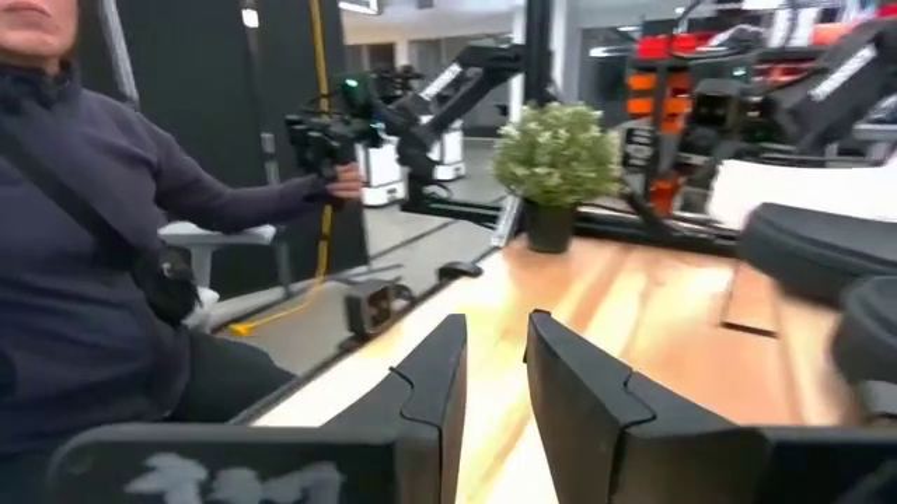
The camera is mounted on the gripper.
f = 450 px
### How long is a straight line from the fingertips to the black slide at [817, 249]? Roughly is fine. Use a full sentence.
Measured at the fingertips, my distance to the black slide at [817, 249] is 18 centimeters.

